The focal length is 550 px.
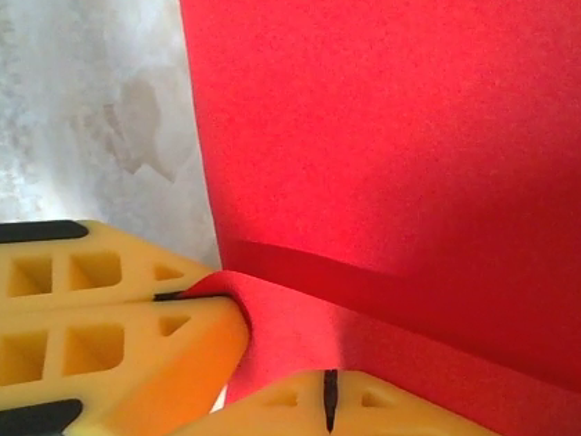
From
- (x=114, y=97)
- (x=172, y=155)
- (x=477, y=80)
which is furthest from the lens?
(x=114, y=97)

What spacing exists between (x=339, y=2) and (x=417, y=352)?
0.175 feet

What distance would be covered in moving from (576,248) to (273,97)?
57 millimetres

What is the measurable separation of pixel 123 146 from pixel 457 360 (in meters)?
0.121

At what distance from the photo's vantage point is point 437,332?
7.8 cm

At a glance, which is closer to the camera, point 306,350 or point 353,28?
point 353,28

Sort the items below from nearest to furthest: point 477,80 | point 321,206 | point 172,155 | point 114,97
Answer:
point 477,80, point 321,206, point 172,155, point 114,97

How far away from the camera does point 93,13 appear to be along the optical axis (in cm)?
16.0

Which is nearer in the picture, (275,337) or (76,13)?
(275,337)

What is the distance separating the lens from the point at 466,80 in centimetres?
6.5

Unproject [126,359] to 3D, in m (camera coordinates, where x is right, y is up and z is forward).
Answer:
(-0.029, -0.025, 0.101)

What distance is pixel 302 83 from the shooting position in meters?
0.090

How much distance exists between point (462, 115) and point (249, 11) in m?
0.048

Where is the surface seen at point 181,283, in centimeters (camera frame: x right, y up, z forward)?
(-2.3, -1.4, 11.6)

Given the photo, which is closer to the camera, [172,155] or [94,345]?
[94,345]

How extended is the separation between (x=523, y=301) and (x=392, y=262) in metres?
0.021

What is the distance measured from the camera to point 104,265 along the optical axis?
0.402 ft

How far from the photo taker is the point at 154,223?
0.157 m

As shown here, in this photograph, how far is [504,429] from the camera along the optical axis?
0.072 m

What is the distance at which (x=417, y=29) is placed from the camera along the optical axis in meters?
0.069

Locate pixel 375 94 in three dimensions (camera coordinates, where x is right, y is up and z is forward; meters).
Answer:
(0.012, 0.018, 0.078)

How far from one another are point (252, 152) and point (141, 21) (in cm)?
5.6

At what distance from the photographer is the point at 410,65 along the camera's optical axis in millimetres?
71
